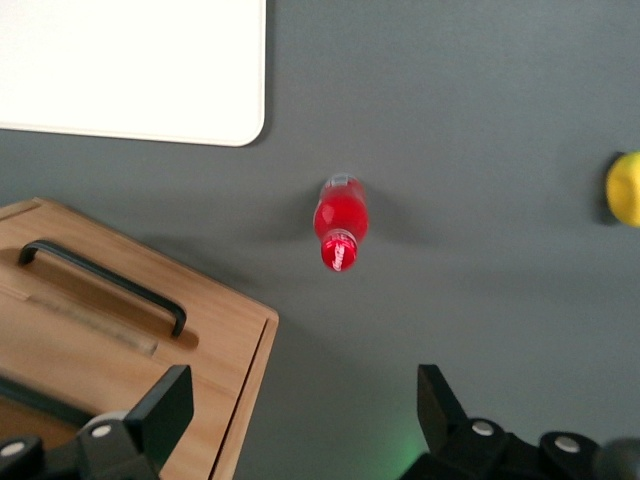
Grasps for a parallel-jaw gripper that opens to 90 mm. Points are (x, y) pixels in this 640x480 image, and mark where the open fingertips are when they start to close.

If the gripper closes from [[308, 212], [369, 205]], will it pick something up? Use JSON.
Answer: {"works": false, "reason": "misses"}

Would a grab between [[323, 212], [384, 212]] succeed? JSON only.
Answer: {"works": false, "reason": "slips"}

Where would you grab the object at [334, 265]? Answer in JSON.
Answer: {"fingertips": [[309, 240], [368, 241]]}

